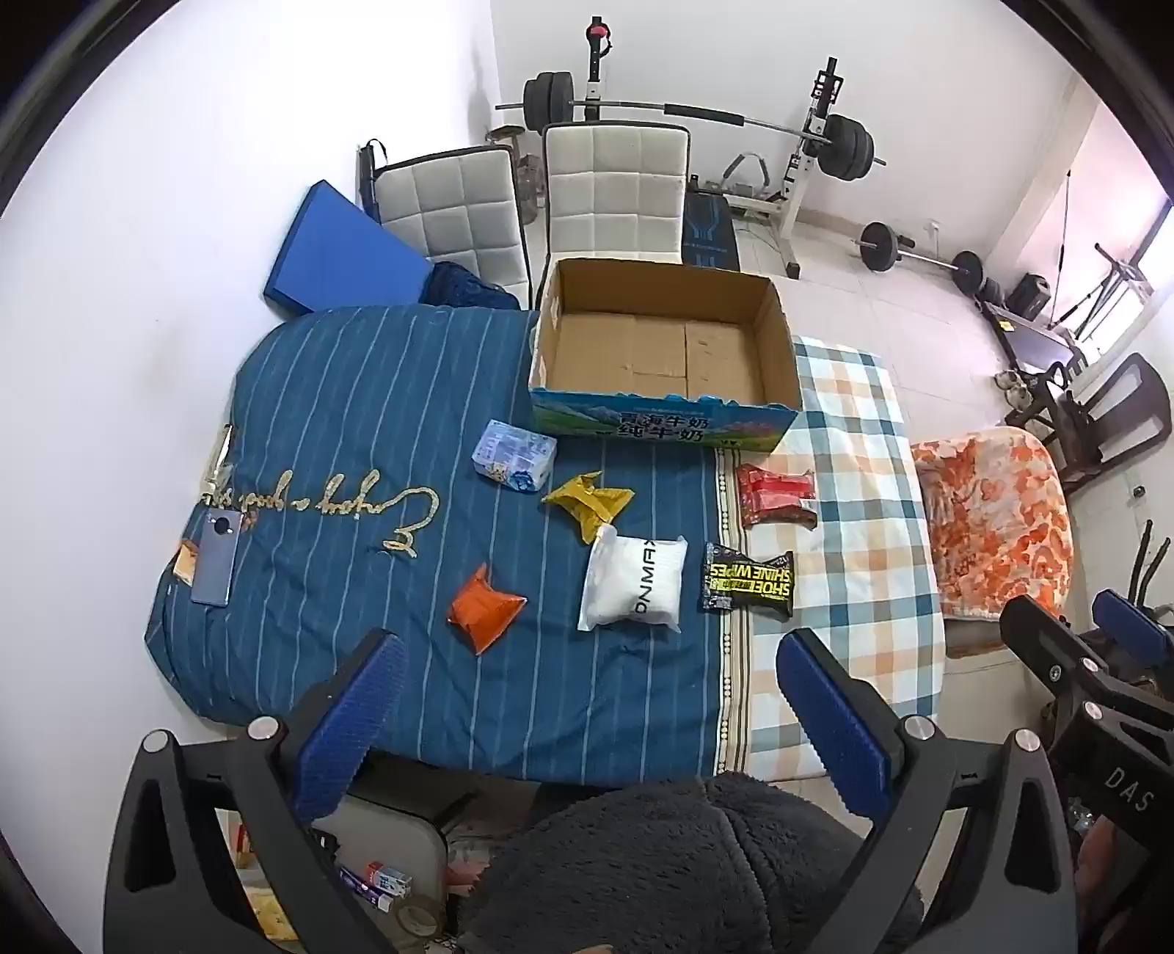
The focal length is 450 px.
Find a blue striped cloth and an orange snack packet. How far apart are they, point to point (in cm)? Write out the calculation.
Blue striped cloth: at (397, 392), depth ≈ 63.7 cm
Orange snack packet: at (483, 610), depth ≈ 48.0 cm
Difference across the image ≈ 33.9 cm
Depth difference = 63.7 - 48.0 = 15.7 cm
Total distance = √(difference across the image² + depth difference²) = √(33.9² + 15.7²) = 37.4 cm
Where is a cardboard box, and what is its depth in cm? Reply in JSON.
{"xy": [642, 349], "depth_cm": 67.1}
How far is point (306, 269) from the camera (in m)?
0.684
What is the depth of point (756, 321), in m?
0.666
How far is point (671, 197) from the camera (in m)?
1.059
